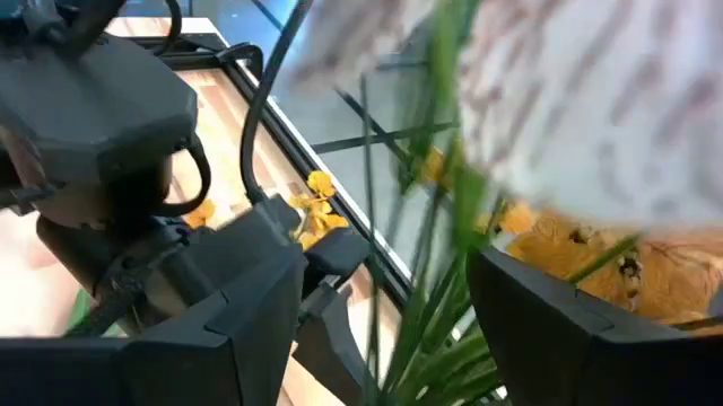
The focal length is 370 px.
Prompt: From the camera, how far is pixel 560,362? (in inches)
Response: 2.7

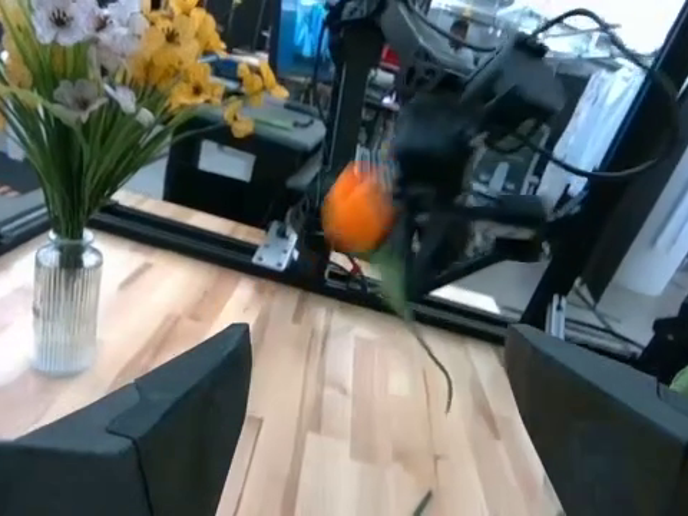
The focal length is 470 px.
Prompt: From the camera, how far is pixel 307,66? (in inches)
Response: 41.7

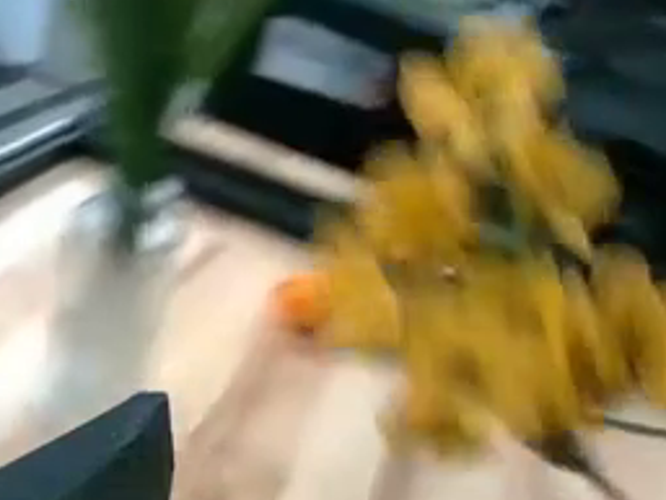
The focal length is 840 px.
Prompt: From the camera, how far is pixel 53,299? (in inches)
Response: 20.5

